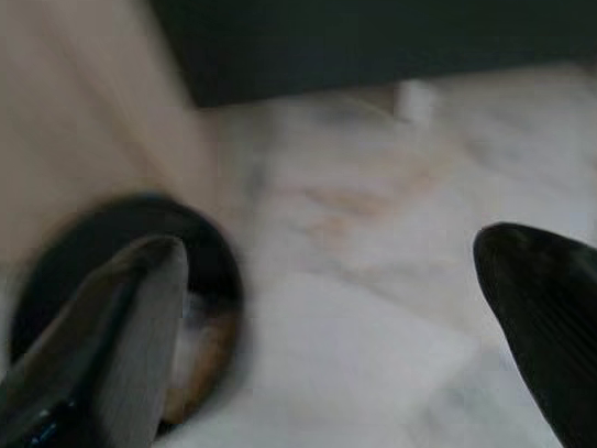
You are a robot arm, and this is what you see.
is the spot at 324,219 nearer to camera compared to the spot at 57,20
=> No.
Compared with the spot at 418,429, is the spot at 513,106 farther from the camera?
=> Yes.
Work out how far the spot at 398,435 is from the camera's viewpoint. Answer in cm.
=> Close to 70.1 cm.
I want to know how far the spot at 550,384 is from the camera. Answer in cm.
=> I'd say 7.9 cm.
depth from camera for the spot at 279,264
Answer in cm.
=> Looks like 82.0 cm.
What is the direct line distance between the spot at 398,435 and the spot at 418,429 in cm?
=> The distance is about 3.2 cm.
